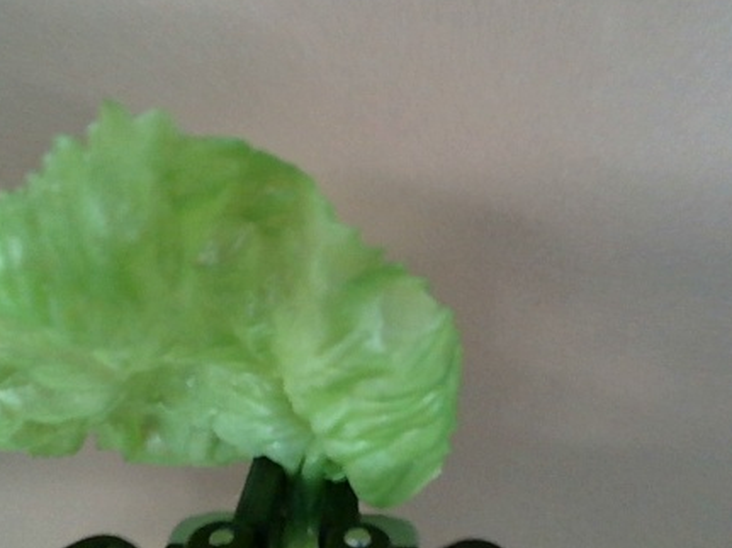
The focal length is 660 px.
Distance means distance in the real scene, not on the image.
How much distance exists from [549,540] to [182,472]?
0.111 meters

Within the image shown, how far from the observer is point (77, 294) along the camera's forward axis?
0.115 m

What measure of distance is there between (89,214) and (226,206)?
2.4 cm

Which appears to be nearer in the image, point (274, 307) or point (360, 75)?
point (274, 307)

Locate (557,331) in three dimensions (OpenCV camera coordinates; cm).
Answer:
(5.1, 1.5, 17.7)

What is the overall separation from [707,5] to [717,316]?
0.256 ft

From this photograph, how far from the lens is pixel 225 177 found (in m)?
0.124

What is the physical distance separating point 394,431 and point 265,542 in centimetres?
3.3

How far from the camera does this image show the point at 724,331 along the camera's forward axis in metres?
0.175

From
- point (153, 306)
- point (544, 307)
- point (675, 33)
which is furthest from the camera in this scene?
point (544, 307)

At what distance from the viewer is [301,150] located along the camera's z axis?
165 millimetres

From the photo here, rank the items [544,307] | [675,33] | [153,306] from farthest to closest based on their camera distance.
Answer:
[544,307] > [675,33] > [153,306]

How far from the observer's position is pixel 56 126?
0.544ft

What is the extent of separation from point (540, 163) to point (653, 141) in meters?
0.027

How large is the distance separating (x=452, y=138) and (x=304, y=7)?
0.047m

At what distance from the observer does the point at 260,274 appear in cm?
12.3

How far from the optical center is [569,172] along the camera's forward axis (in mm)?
164

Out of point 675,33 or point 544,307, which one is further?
point 544,307

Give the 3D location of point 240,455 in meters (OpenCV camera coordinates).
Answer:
(-0.029, 0.041, 0.150)

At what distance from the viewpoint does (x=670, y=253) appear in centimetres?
16.9

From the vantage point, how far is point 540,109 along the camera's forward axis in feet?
0.522

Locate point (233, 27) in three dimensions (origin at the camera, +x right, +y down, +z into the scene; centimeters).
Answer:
(-3.2, -6.0, 15.6)

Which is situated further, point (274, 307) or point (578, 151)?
point (578, 151)
